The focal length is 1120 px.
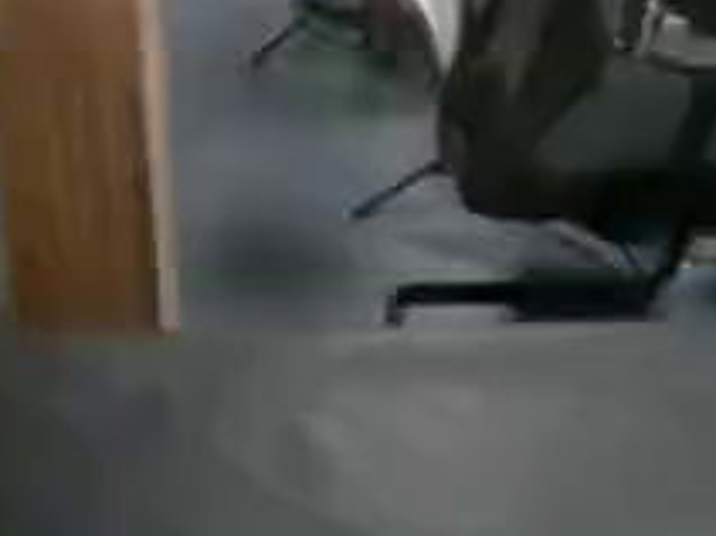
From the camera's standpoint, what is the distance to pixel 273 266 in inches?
92.95

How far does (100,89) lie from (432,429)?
0.606 m

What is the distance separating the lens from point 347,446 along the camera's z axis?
0.415 meters

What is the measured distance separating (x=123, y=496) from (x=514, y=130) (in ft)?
4.195

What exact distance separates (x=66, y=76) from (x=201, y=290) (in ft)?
4.297

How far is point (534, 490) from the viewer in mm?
398

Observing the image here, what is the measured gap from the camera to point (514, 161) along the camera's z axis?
62.89 inches

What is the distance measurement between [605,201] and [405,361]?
44.99 inches

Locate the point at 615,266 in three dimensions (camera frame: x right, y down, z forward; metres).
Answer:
(0.525, 0.003, 2.358)

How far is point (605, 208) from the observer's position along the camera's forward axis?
1570 millimetres

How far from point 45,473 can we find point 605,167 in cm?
122.6

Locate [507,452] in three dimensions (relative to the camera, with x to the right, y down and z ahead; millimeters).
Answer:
(55, 69, 415)

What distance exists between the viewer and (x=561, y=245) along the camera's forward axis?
2459mm

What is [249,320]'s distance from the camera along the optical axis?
216.0 centimetres

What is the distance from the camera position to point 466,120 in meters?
1.694

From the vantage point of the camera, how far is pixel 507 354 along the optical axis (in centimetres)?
47.6

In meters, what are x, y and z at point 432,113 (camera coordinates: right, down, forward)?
(0.199, -0.414, 3.173)

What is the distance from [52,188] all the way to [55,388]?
0.646 metres
